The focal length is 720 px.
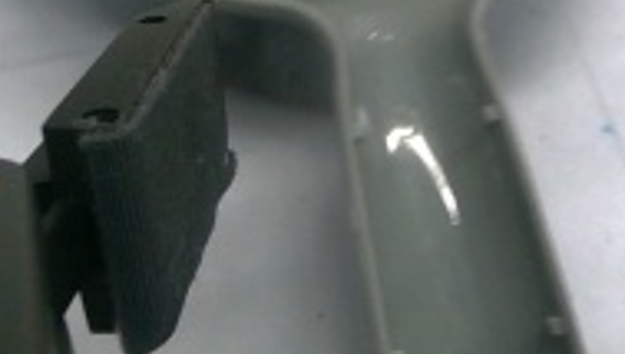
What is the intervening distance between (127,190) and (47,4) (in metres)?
0.086

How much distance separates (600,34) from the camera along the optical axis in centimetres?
15.7

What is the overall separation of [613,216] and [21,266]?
11.7 cm

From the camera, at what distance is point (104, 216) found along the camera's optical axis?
0.080 m

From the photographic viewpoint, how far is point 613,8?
0.160m

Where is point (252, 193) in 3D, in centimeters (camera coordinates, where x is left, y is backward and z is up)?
(1.1, -14.1, -0.3)

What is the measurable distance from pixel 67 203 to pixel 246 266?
0.191 feet

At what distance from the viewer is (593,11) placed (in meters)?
0.159

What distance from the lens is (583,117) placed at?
151 mm

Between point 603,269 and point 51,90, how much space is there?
114 millimetres

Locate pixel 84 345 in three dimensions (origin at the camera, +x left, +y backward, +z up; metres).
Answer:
(0.038, -0.130, -0.028)

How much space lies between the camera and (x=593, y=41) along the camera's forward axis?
0.157m

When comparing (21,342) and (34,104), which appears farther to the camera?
(34,104)

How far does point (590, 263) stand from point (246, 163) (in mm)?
71

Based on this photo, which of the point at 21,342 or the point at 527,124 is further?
the point at 527,124

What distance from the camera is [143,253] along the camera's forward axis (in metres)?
0.082

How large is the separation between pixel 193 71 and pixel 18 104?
0.201 feet

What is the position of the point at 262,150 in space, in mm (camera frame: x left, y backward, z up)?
(9, -143, 5)

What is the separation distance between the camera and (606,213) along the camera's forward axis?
144mm

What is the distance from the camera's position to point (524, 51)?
0.507 feet
